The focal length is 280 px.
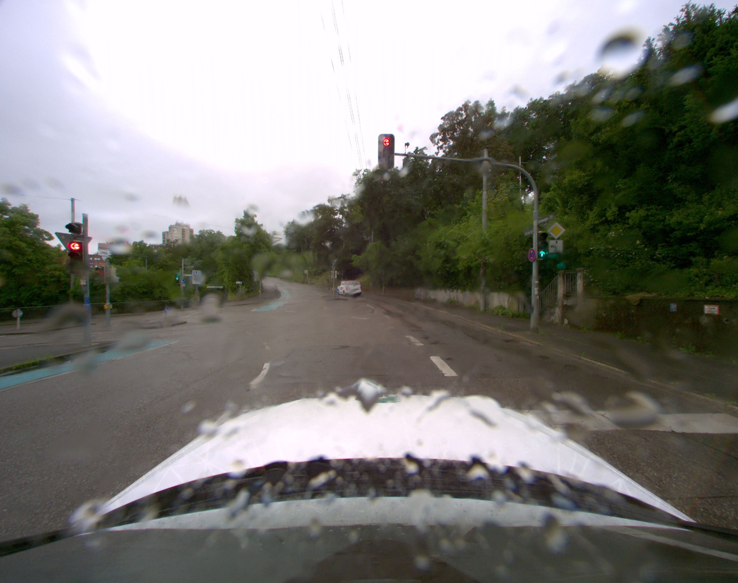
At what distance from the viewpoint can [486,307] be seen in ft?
51.8

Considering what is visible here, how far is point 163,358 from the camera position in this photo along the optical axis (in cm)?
676

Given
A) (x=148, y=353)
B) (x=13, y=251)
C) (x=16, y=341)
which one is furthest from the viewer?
(x=13, y=251)

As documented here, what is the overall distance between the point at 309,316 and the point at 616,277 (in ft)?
42.2

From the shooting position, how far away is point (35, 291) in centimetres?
2161

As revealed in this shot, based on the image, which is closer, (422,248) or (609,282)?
(609,282)

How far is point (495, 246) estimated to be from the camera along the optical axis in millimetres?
13126

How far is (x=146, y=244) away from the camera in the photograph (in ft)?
229

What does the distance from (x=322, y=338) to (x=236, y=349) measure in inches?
97.8

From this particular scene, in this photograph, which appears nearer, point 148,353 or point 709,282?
point 709,282

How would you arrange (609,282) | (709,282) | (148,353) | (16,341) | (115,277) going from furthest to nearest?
(115,277)
(16,341)
(609,282)
(148,353)
(709,282)

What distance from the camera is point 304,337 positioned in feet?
29.5

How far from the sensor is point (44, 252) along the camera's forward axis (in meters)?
22.7

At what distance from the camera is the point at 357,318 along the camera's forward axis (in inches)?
549

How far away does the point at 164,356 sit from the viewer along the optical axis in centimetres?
705

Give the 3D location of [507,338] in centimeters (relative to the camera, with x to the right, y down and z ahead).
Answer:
(428, 154, 887)

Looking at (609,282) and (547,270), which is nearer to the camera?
(609,282)

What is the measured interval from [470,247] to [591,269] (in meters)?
9.86

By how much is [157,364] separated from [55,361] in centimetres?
328

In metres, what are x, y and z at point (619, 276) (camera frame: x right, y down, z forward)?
(7.03, -0.36, 7.90)

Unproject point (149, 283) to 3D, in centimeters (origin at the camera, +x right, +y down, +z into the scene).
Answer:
(-1999, -55, 2452)

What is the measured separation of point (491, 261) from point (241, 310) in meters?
17.9

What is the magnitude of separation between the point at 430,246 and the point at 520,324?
15.0m
